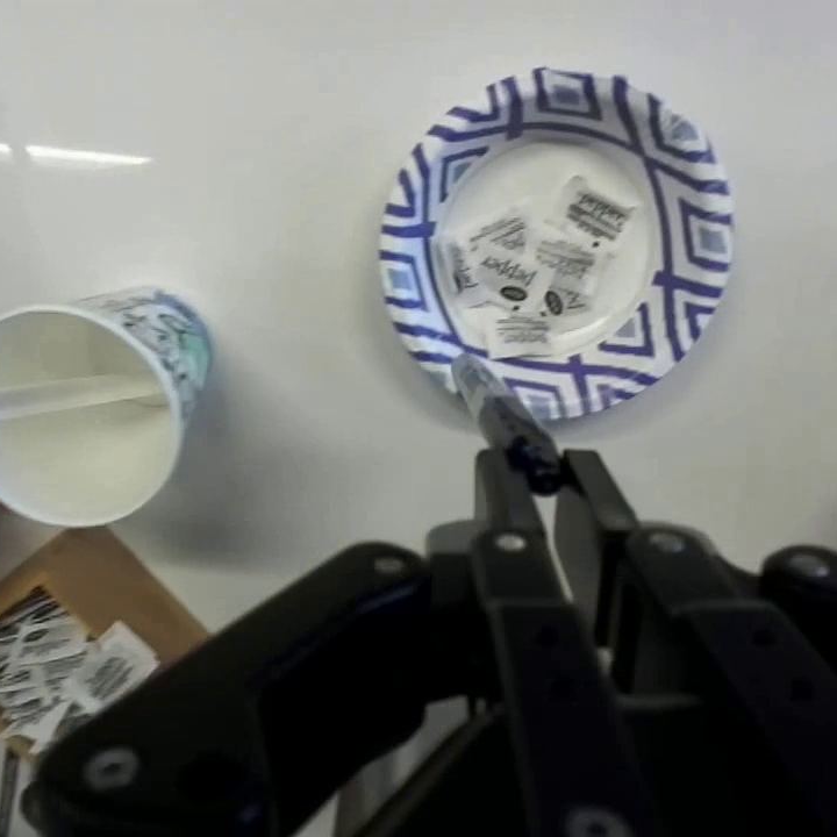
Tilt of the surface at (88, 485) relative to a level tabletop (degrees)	59
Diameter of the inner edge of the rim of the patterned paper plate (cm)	13.6
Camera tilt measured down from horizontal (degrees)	71
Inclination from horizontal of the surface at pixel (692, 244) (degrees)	46
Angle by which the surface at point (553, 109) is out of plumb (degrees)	44
